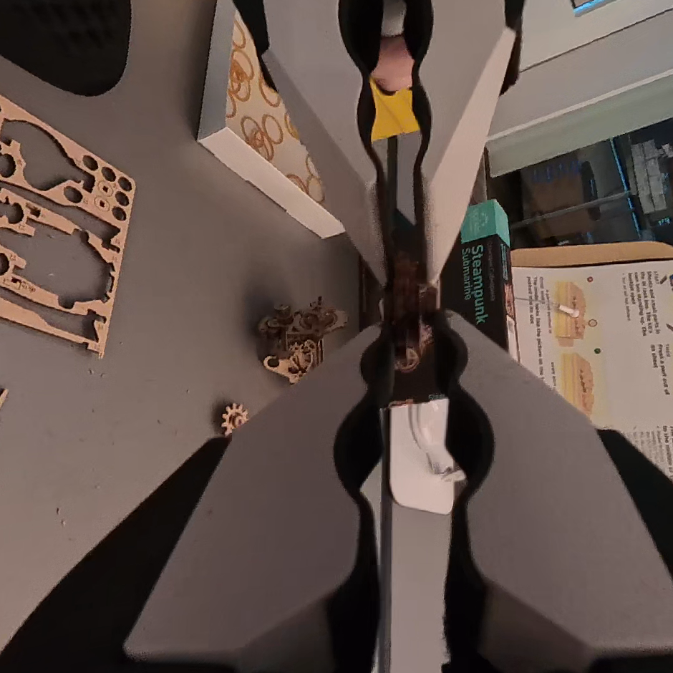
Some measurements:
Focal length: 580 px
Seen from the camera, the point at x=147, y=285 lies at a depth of 16.9 inches.
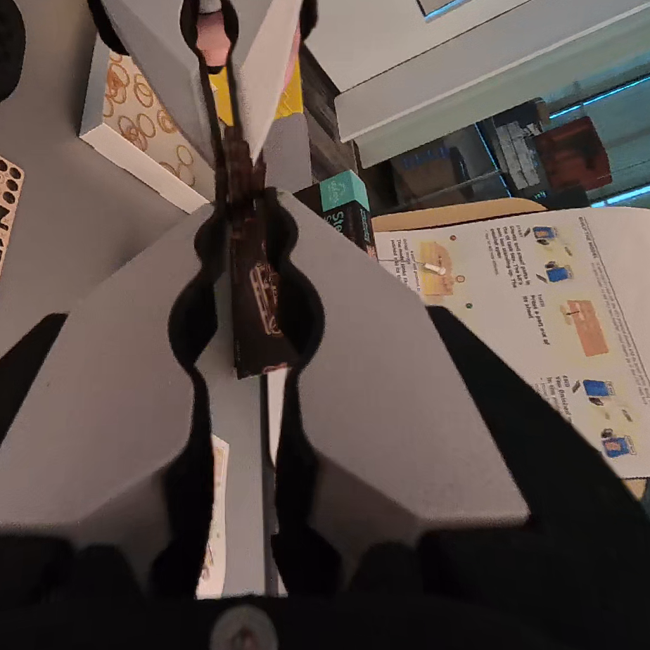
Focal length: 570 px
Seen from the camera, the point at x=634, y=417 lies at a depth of 22.4 inches.
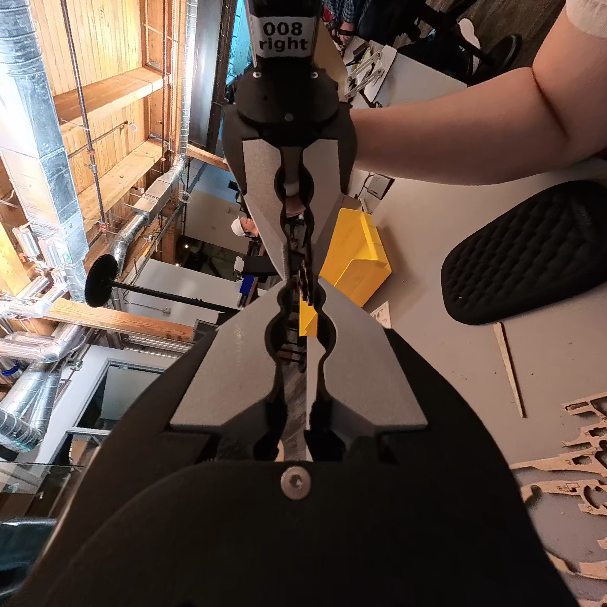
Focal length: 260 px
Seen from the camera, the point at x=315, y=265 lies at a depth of 6.5 inches.
